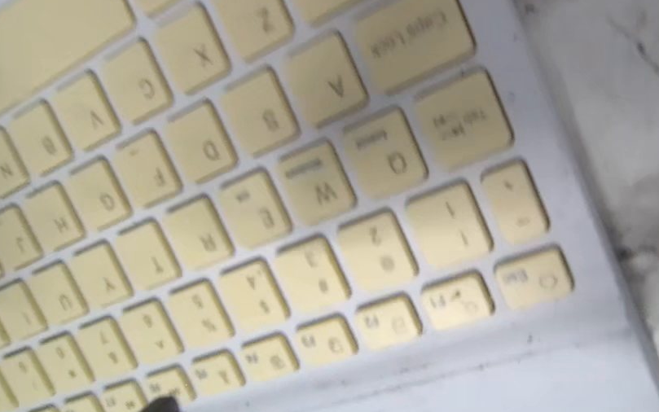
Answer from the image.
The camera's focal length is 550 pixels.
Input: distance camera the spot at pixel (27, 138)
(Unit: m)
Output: ~0.158 m.
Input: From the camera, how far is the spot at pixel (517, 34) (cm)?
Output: ~9.3 cm.
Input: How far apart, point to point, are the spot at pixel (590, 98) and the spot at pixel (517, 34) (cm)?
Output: ~1.8 cm.
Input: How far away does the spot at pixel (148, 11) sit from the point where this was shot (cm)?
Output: ~12.9 cm.
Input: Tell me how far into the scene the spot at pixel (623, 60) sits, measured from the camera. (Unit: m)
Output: ~0.086 m.
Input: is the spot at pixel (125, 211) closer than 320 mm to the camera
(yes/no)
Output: Yes.
